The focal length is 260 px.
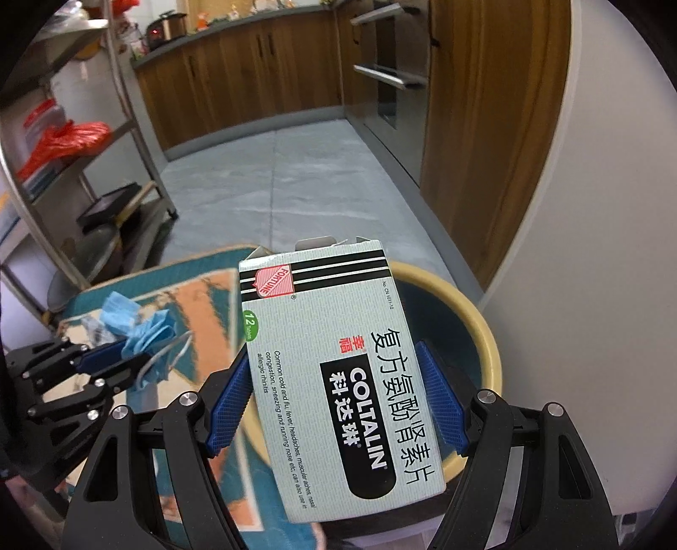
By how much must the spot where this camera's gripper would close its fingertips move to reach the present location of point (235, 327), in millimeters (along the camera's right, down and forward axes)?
(-126, 20, 162)

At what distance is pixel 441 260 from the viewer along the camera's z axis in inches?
25.35

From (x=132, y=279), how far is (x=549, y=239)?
589 millimetres

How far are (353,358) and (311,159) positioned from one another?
44.10 inches

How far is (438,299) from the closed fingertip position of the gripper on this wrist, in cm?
18.6

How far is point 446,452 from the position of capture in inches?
7.48

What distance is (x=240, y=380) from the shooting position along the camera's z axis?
9.0cm

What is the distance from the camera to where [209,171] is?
1127 millimetres

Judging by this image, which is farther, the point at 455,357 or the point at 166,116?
the point at 166,116

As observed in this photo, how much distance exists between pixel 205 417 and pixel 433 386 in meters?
0.08

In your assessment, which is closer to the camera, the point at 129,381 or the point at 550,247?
the point at 129,381

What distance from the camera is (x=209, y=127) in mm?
1264

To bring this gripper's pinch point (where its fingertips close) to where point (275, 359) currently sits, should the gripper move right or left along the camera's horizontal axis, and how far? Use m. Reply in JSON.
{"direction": "left", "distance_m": 0.027}

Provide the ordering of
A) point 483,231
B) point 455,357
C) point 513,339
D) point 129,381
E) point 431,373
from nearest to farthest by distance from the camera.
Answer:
point 431,373 → point 129,381 → point 513,339 → point 455,357 → point 483,231

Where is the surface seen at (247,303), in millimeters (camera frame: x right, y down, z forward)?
(-40, 10, 109)

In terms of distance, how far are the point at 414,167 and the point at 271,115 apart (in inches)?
44.13

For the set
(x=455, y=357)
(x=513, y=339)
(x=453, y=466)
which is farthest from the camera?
(x=455, y=357)

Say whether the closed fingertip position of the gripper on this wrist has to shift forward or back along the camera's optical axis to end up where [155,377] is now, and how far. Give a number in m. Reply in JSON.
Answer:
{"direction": "forward", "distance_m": 0.021}

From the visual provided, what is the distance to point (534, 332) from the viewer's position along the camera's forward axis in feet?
0.65

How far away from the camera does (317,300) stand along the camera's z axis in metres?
0.11

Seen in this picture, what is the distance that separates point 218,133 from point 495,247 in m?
1.62

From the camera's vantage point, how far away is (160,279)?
0.35 metres

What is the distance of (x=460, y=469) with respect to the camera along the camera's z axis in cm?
15.5

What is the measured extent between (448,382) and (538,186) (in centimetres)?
19.6

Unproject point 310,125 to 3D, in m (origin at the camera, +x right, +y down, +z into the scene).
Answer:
(-0.175, -0.936, 1.382)

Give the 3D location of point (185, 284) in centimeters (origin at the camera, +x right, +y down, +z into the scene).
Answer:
(-22.9, 0.7, 34.1)

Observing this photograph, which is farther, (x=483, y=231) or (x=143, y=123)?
(x=143, y=123)
